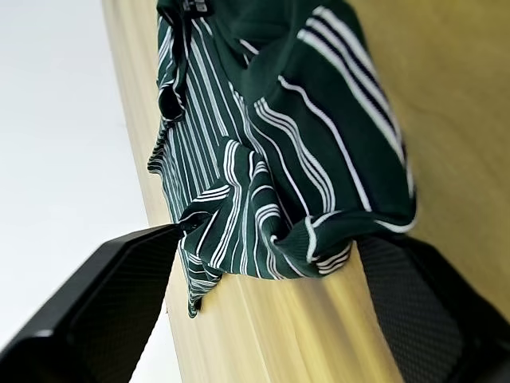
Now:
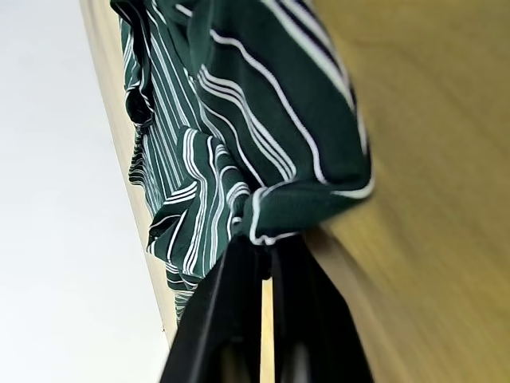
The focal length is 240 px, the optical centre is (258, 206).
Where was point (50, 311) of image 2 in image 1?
hidden
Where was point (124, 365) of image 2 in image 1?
hidden
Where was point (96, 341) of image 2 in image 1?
hidden
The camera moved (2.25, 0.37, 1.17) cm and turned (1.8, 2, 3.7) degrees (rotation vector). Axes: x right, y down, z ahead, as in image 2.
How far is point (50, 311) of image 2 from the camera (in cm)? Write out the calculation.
Match in image 1: hidden, so can't triangulate
Estimated depth ≈ 71.8 cm
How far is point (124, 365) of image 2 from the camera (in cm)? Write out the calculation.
Match in image 1: hidden, so can't triangulate
Estimated depth ≈ 74.9 cm
